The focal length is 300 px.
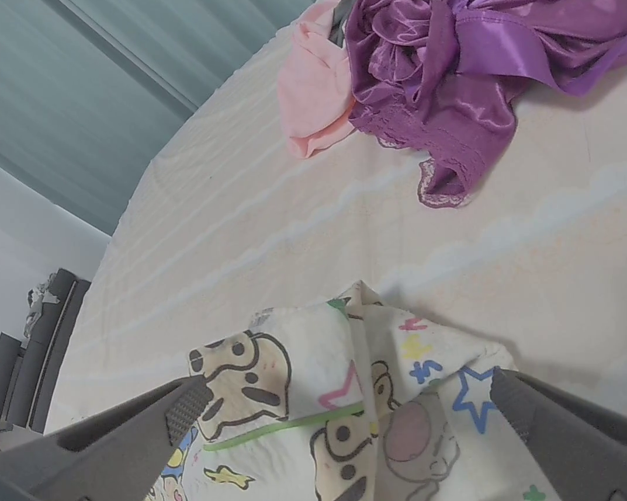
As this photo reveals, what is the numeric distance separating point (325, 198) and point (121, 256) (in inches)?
28.44

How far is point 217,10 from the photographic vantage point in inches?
42.49

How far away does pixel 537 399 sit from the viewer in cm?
6.1

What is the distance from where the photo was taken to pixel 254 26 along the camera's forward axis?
44.94 inches

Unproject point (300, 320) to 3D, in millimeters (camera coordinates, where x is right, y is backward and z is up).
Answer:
(-5, -113, -26)

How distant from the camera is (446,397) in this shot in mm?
107

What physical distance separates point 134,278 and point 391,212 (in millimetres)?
525

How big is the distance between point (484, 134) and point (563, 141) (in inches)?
1.69

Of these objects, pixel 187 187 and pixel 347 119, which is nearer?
pixel 347 119

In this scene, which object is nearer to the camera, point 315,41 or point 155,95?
point 315,41

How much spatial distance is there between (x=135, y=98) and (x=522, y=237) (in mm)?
1857

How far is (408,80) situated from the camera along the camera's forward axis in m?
0.170

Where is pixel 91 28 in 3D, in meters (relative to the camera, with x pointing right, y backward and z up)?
(-1.129, -1.077, 1.056)

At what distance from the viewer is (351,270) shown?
0.178m

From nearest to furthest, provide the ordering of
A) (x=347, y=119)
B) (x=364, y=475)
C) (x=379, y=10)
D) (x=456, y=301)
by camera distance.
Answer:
(x=364, y=475) < (x=456, y=301) < (x=379, y=10) < (x=347, y=119)

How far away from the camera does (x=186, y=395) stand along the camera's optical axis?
3.22 inches

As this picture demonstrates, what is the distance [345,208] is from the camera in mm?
208

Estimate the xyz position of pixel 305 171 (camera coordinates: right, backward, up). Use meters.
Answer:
(-0.008, -0.273, 0.072)

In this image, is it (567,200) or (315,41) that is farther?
(315,41)

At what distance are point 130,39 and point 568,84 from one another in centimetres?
173.4

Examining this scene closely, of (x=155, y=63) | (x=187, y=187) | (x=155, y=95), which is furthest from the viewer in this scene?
(x=155, y=95)

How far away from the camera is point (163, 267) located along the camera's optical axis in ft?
1.411

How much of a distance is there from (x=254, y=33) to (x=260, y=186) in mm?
1257
